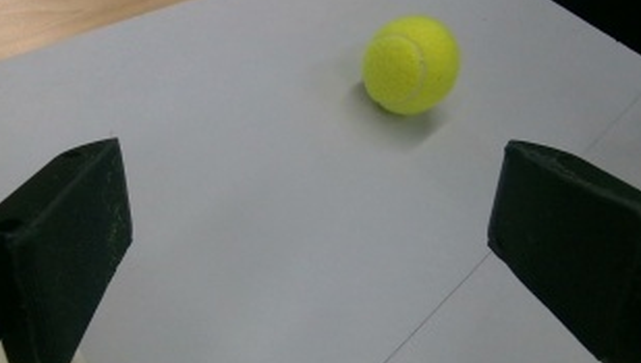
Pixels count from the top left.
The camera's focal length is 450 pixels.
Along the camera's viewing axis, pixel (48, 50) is 30.2 cm out.
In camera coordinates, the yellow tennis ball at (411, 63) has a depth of 30.0 cm.
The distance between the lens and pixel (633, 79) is 45.9 cm.
